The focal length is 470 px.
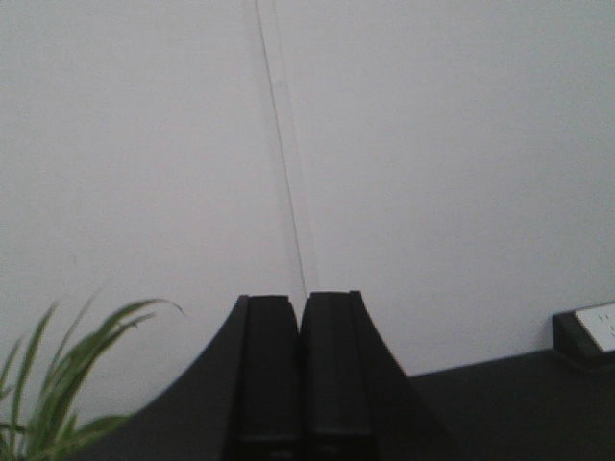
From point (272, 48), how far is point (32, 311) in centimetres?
57.6

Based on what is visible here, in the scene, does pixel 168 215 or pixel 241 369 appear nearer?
pixel 241 369

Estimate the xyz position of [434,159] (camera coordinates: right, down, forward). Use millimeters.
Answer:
(240, -85, 825)

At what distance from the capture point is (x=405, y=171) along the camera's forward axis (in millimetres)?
821

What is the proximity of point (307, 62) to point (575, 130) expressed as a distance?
493 millimetres

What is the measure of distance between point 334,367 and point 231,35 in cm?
74.2

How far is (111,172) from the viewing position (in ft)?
2.493

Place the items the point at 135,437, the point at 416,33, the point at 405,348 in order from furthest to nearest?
the point at 405,348 → the point at 416,33 → the point at 135,437

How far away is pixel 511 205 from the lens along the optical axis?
2.804ft

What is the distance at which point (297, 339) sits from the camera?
10.1cm

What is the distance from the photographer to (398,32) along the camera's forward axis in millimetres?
788

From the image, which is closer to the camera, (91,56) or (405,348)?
(91,56)

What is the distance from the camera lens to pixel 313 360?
90mm

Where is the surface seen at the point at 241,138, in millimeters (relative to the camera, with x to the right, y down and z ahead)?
(-90, -115, 777)

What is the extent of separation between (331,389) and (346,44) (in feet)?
2.502

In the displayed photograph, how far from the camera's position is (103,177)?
75.9 centimetres

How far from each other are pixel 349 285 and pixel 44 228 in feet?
1.669

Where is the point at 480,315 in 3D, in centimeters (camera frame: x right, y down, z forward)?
(34.0, 19.7, 87.9)

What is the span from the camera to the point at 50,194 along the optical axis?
0.753 m

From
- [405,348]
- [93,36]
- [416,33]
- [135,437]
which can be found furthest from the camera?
[405,348]

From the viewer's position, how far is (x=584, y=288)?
35.33 inches

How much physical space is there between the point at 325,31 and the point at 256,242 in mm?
366

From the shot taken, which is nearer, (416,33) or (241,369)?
(241,369)
